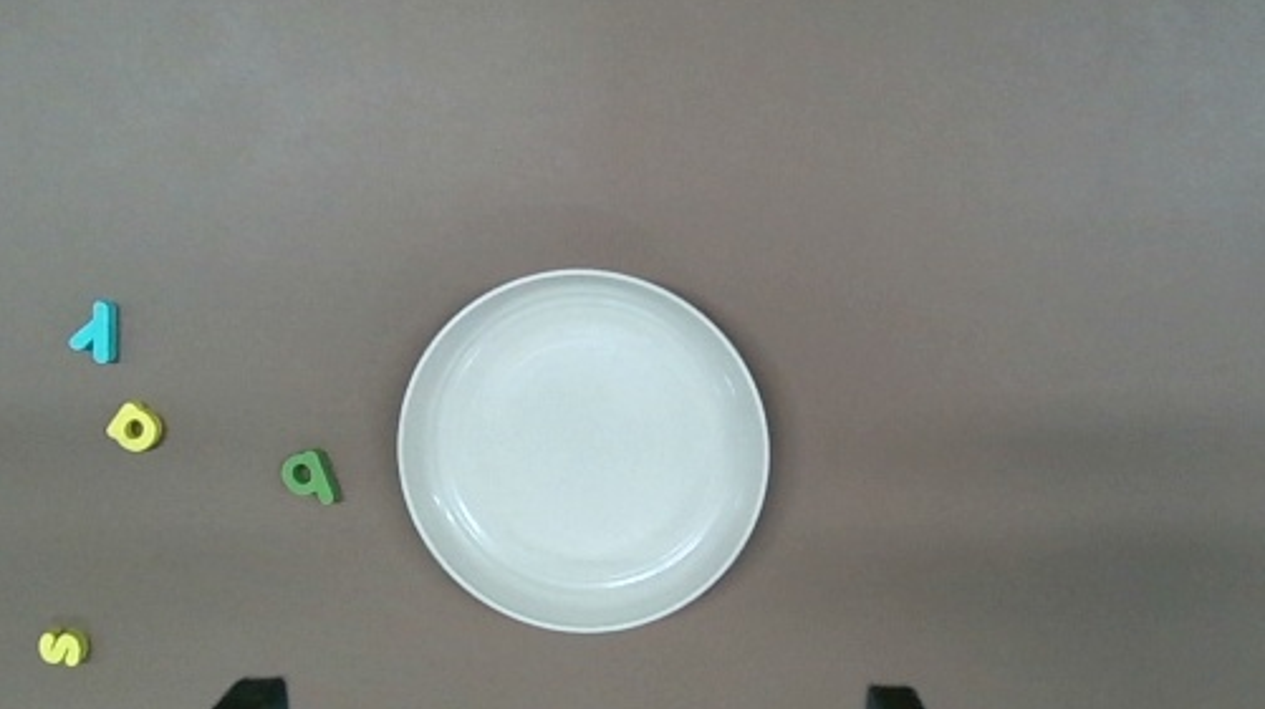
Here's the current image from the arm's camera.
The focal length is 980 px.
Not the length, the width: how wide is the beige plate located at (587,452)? ~0.199 m.
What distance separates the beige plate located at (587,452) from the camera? ~0.541 m.
